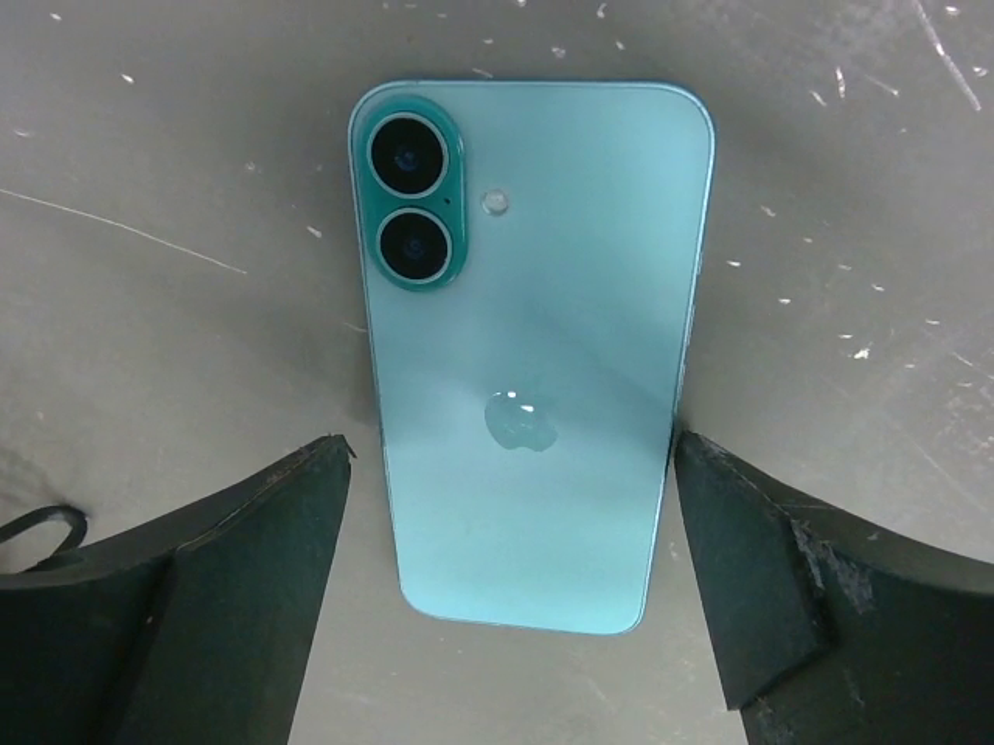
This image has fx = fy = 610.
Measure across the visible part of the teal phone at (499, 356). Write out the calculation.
Physical size ≈ 7.1 cm
Edge pixels: (374, 355), (683, 358)
Size in pixels = √((683 − 374)² + (358 − 355)²) = 309 px
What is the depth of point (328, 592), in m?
0.194
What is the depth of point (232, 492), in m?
0.105
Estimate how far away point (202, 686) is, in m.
0.082
